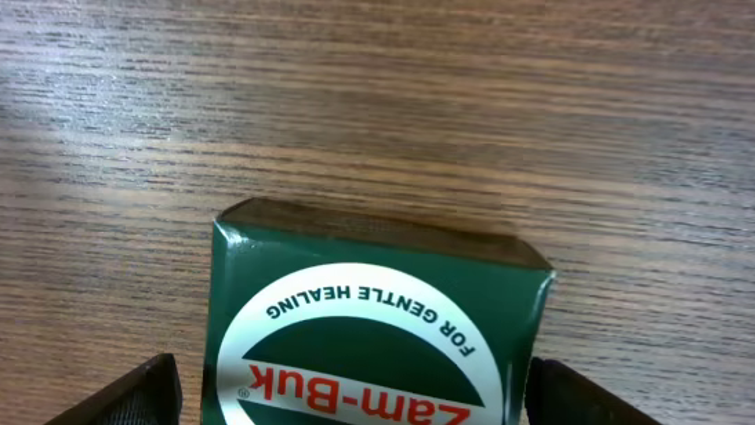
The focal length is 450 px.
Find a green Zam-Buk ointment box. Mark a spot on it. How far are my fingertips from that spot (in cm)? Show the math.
Where the fingertips would meet: at (363, 378), depth ~ 9.5 cm
Green Zam-Buk ointment box: at (376, 311), depth ~ 8.0 cm
Ahead = object depth - fingertip depth = 8.0 - 9.5 = -1.5 cm
Right of the fingertips ~ 0.2 cm
Down from the fingertips ~ -1.7 cm
Total distance = sqrt(ahead**2 + right**2 + down**2) = sqrt((-1.5)**2 + 0.2**2 + (-1.7)**2) = 2.3 cm
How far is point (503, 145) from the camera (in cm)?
10.0
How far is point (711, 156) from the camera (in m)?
0.098
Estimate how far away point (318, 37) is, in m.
0.098
